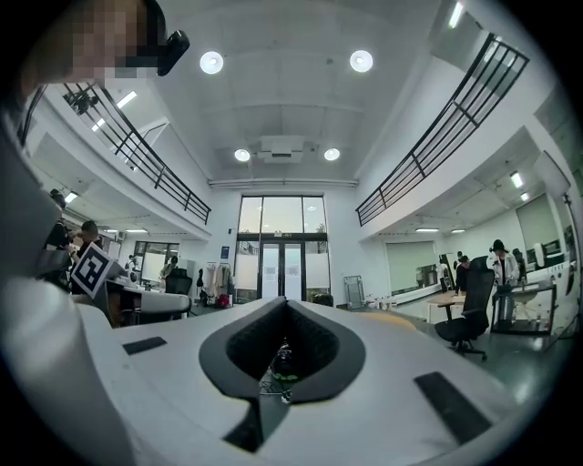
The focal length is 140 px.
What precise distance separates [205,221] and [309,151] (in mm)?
4672

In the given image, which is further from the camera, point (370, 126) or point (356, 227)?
point (356, 227)

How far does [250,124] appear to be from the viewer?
3.673 meters

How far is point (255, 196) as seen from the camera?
533.5cm

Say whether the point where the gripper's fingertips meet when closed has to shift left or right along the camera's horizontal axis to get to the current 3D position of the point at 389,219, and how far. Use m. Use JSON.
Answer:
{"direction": "right", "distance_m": 2.536}

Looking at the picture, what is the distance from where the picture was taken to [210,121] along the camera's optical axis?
3.375m

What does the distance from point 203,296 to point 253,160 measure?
16.681 feet

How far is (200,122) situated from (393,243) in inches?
323.81

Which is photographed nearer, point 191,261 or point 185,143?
point 185,143

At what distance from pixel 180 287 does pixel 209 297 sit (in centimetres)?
221.0

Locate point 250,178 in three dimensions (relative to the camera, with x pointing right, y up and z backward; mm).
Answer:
(-1343, 1943, -4759)

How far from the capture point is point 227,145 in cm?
429.0

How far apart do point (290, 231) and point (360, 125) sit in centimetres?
444.7

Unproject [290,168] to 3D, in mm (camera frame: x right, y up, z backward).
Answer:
(100, 2536, -5231)

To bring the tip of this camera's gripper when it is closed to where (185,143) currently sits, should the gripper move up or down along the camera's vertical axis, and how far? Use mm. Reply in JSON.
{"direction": "up", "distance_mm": 2647}

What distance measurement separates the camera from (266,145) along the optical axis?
12.481ft

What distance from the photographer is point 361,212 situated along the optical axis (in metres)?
4.630

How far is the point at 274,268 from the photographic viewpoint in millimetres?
4530

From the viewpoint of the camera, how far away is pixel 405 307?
11.472 feet

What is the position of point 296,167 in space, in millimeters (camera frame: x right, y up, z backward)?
(359, 2631, -5255)

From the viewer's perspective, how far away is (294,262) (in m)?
4.612

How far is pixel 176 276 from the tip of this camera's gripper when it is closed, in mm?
2667

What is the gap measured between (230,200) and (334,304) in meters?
5.280

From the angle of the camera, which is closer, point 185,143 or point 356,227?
point 185,143

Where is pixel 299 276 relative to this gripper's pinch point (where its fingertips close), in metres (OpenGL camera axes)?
(0.396, -1.443, -4.369)
